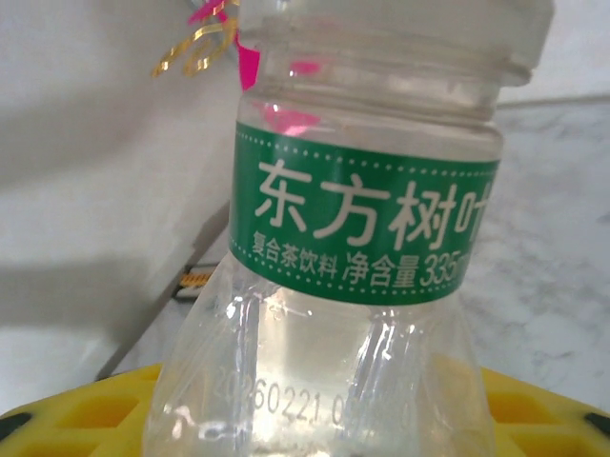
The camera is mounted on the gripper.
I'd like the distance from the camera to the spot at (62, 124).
57.3 cm.

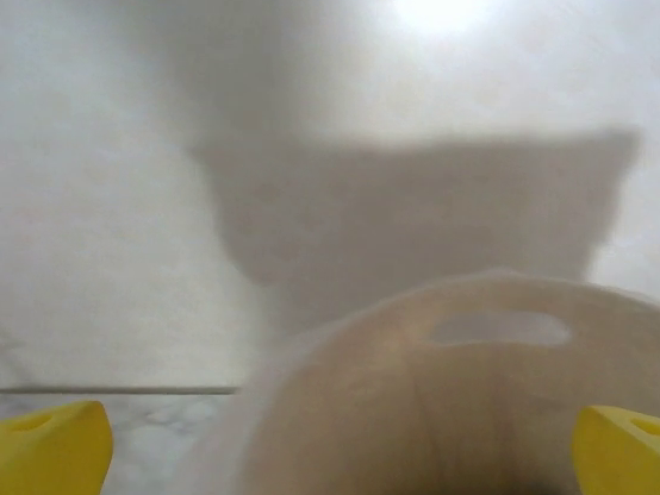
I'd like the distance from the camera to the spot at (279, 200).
43.3 cm.

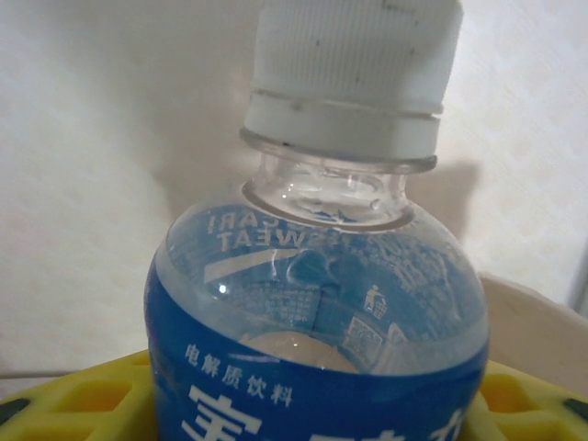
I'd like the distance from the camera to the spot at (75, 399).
6.9 cm.

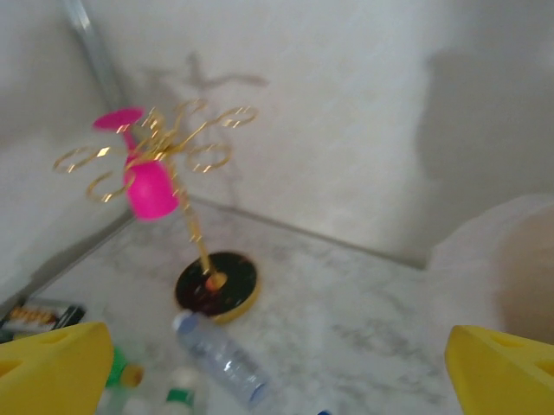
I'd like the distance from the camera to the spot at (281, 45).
48.2 cm.

